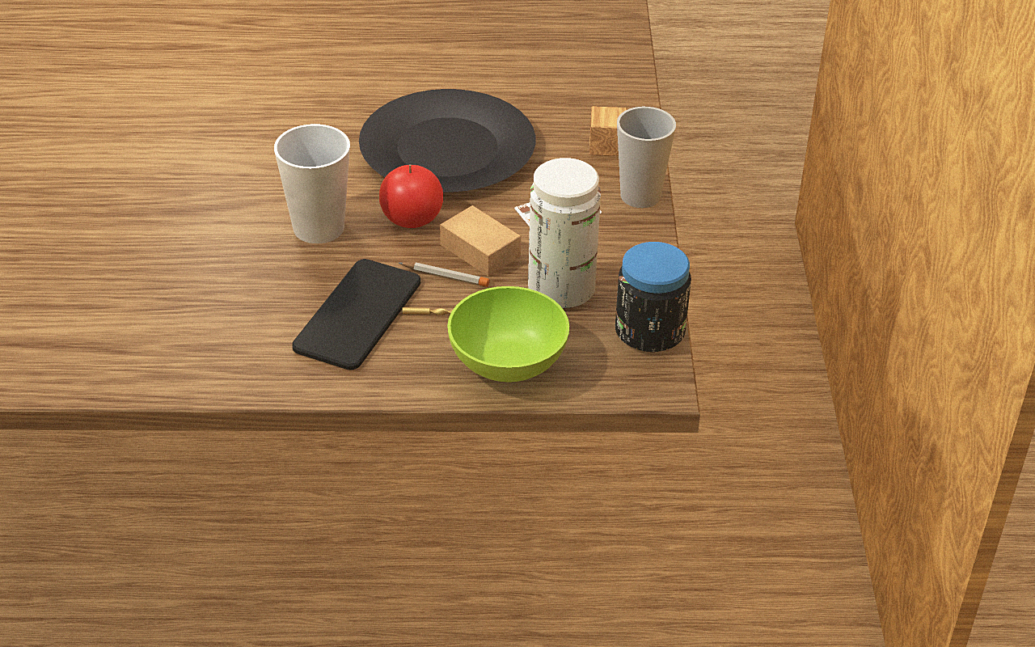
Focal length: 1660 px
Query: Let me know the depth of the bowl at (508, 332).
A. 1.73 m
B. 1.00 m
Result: A
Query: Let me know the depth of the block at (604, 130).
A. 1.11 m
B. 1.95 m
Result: B
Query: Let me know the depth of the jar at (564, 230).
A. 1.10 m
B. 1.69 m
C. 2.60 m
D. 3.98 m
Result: B
